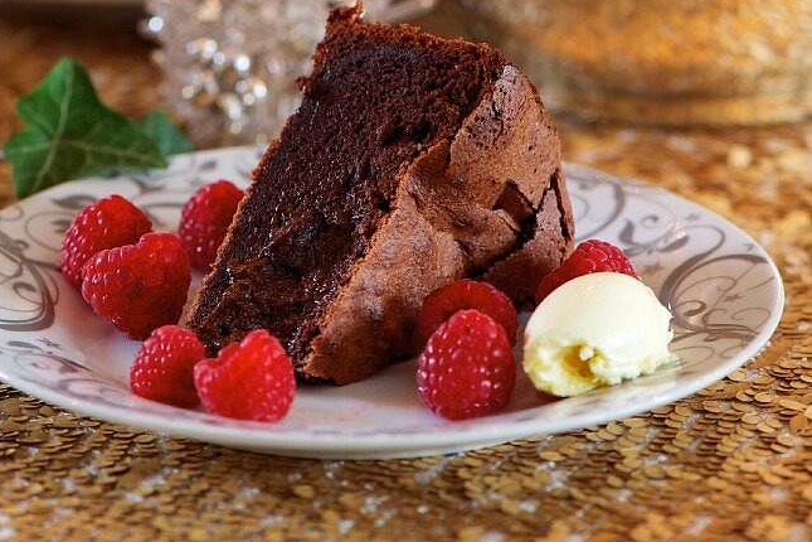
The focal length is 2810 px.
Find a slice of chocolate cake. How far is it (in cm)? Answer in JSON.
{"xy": [388, 201], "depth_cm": 68.8}
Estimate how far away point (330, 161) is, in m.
0.708
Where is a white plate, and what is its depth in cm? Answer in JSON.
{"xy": [383, 410], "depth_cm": 67.0}
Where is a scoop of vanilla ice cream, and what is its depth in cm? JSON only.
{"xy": [594, 334], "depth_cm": 65.5}
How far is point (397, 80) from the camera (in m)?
0.704
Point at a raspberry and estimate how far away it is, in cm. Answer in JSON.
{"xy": [139, 284], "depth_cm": 69.8}
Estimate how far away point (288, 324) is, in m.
0.686
